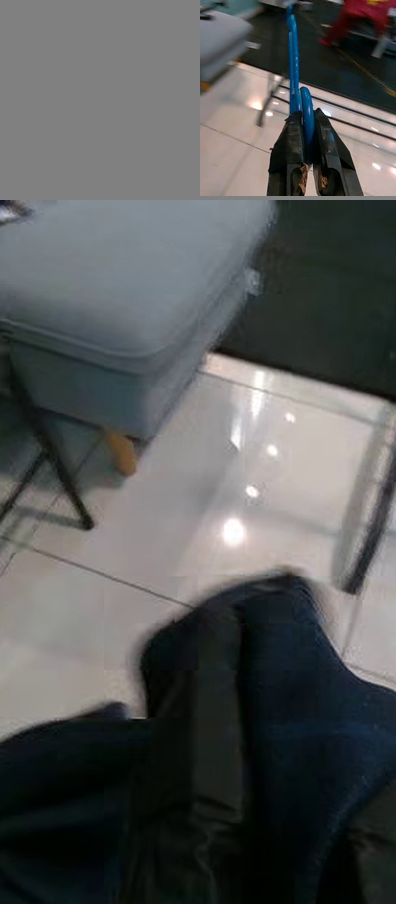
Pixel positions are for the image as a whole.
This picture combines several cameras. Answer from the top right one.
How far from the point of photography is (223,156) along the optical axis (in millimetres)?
798

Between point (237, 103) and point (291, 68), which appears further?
point (237, 103)

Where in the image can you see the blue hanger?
(294, 61)

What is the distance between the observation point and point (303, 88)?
0.102 meters

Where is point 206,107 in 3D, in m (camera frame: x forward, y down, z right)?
(0.955, 0.057, -0.548)

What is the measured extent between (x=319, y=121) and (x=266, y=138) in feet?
2.844

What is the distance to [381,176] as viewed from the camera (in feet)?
2.916

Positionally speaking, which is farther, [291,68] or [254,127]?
[254,127]

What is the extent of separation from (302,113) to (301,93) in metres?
0.015

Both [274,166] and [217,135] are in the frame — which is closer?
[274,166]

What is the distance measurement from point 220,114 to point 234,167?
32.4cm

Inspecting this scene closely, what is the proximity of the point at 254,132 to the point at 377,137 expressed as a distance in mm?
747

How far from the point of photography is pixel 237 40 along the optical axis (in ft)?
3.286

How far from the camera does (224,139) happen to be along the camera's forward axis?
85.3 centimetres

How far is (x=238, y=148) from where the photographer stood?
83.6 cm

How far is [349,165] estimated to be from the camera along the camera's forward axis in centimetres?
6.6

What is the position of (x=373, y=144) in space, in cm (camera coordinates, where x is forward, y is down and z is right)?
(100.9, 27.4, 44.4)

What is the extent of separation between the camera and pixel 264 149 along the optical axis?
858 millimetres
